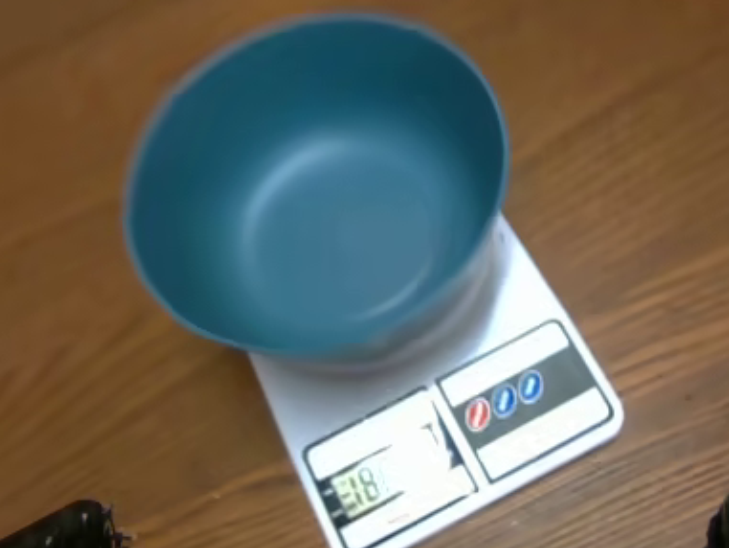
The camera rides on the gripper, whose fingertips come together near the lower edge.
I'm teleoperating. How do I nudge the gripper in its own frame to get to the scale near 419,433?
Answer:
0.001 m right, then 0.108 m down, then 0.171 m forward
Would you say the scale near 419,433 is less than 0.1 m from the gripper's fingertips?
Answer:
no
